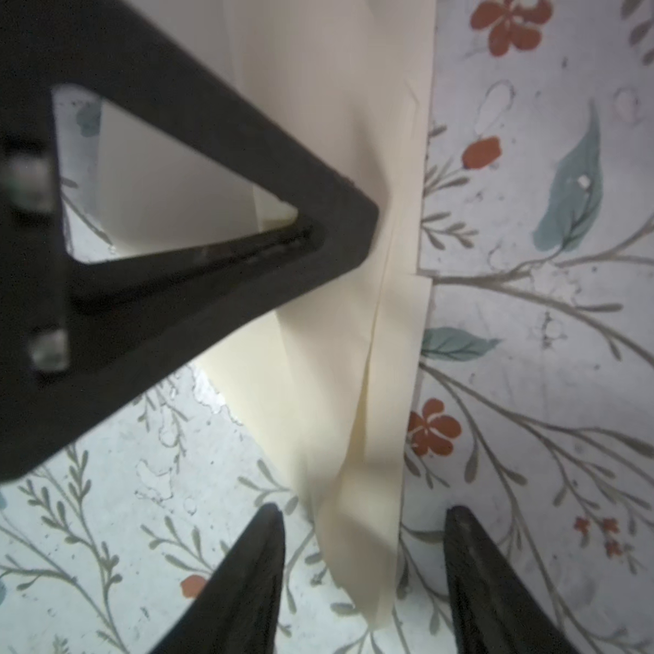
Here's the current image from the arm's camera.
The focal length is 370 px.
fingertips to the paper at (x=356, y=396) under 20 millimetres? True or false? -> false
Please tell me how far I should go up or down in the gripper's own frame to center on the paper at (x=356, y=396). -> 25 millimetres up
